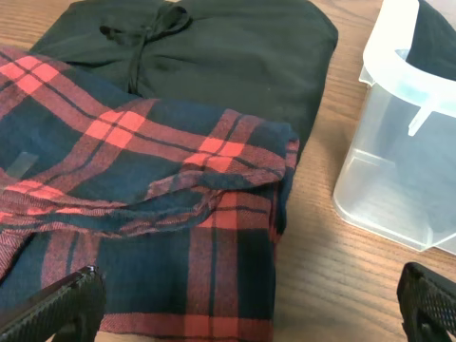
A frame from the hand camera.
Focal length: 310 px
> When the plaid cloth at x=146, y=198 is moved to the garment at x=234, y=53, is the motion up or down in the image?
up
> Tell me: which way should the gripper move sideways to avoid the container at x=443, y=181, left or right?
left
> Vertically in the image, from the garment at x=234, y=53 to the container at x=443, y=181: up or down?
down
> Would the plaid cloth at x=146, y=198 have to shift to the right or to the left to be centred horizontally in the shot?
right
